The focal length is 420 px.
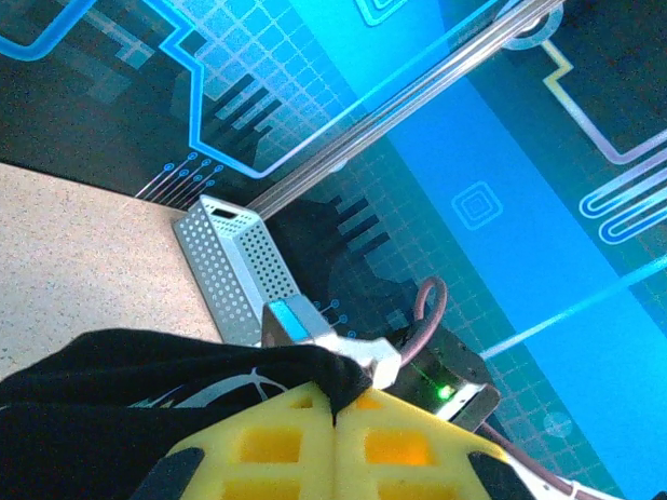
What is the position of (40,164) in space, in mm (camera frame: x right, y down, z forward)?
(-394, -115, 555)

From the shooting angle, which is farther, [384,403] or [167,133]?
[167,133]

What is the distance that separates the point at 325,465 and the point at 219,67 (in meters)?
0.60

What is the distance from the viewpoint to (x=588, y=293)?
0.71 meters

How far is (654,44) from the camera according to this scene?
0.71m

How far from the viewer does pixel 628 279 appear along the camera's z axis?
695 mm

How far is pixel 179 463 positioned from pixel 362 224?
2.711 feet

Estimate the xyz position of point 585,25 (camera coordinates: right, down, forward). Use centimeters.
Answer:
(45.2, -40.3, 75.0)

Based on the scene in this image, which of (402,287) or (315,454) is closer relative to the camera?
(315,454)

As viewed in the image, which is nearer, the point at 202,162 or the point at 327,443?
the point at 327,443

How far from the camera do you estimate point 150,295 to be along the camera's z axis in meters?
0.62

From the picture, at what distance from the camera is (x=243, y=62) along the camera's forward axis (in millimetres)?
586

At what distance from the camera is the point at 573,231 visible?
73.2cm

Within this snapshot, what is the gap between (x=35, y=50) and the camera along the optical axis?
431mm

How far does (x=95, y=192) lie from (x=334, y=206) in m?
0.45

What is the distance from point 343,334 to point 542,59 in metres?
0.65

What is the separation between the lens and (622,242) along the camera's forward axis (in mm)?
703
